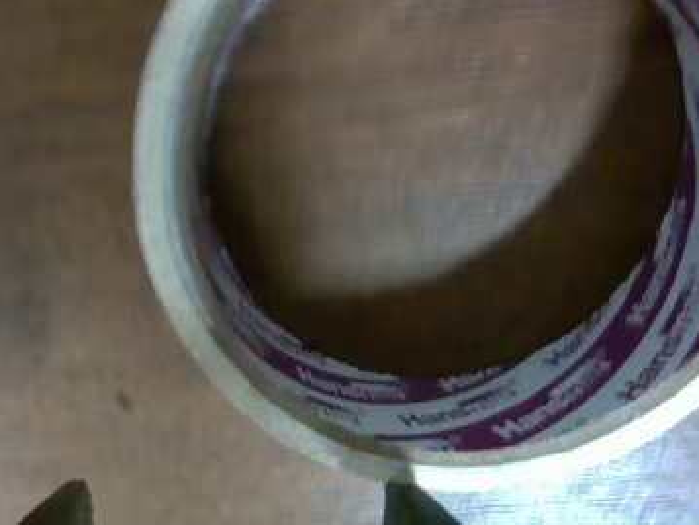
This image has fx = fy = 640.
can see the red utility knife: no
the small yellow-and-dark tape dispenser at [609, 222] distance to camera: not in the image
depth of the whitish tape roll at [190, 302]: 85 mm
